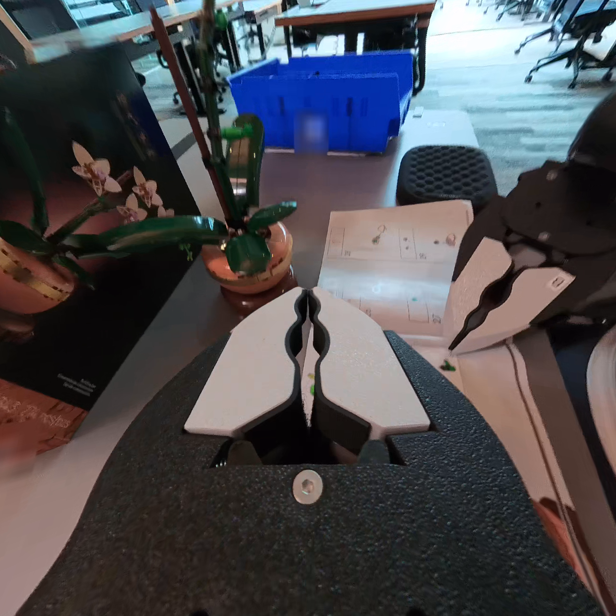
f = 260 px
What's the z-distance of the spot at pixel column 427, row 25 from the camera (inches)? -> approx. 48.5in
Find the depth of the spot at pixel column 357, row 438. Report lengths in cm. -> approx. 6.8cm
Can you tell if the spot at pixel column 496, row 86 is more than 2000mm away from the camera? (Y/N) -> Y
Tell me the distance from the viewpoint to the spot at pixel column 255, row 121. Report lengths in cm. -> approx. 21.9cm
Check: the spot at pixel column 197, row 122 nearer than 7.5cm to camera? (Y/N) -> N
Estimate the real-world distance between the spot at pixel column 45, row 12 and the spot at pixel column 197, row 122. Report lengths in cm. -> approx. 335.7cm
